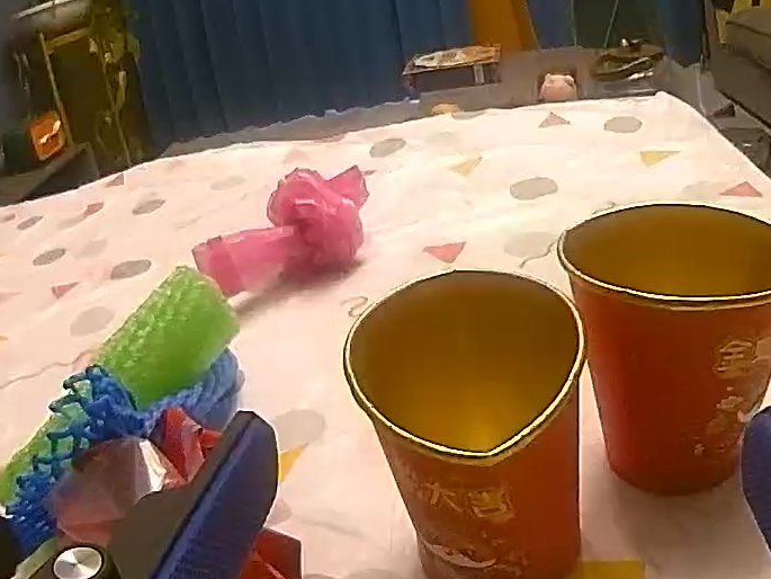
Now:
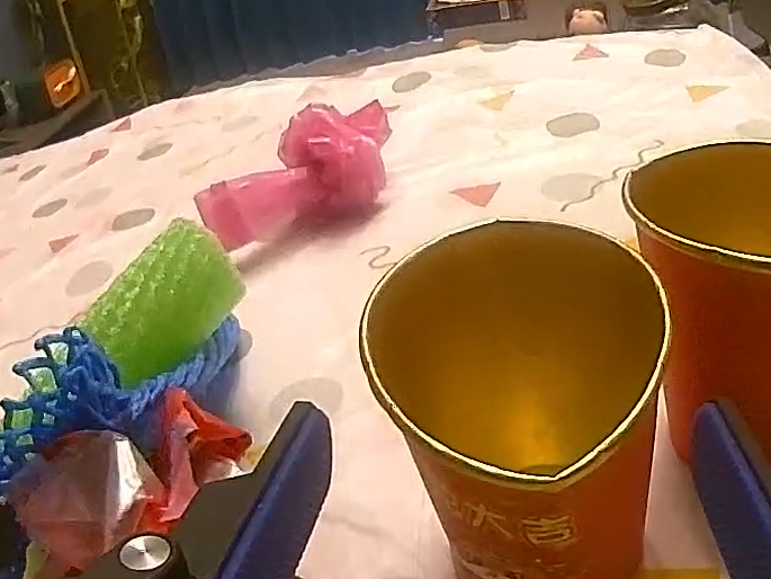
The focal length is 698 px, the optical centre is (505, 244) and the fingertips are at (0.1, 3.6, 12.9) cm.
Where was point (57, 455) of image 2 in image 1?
[87, 468]
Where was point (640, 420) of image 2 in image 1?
[556, 416]
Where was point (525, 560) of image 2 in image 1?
[473, 535]
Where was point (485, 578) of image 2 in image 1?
[444, 558]
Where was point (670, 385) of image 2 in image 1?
[599, 404]
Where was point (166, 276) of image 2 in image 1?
[173, 317]
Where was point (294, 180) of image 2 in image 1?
[281, 238]
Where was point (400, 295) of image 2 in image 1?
[373, 333]
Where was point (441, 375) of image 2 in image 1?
[410, 396]
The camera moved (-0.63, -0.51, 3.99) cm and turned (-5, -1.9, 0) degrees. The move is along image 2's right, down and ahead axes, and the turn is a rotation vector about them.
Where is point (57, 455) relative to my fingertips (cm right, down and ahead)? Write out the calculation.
Match in image 1: (87, 468)
Lens distortion: too large to triangulate
Depth by eye ≈ 12.5 cm
Right of the camera ≈ -9.8 cm
Down from the camera ≈ 4.6 cm
Offset = (right, down, depth) − fingertips = (-9.8, 4.6, 12.5) − (0.1, 3.6, 12.9) = (-9.9, 1.0, -0.4) cm
Would closing now pinch that exact spot? no
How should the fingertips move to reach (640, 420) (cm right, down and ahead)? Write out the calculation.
Match in image 1: (556, 416)
Lens distortion: small
Without the rotation = (556, 416) rotated by (5, 1.9, 0) degrees = (578, 353)
Parallax in y = 353 − 420 = -67 px
Pixels from centre = 353 − 244 = 109 px
Depth = (focal length × move down − pixels from centre × move ahead) ÷ parallax = (698 × (-0.51) − 109 × 3.99) ÷ (-67) = (-355.98 − 434.91) ÷ (-67) = -790.89 ÷ (-67) = 11.8 cm
Right of the camera ≈ 2.4 cm
Down from the camera ≈ 3.1 cm
Offset = (right, down, depth) − fingertips = (2.4, 3.1, 11.8) − (0.1, 3.6, 12.9) = (2.3, -0.5, -1.1) cm
Would closing now pinch that exact spot? maybe
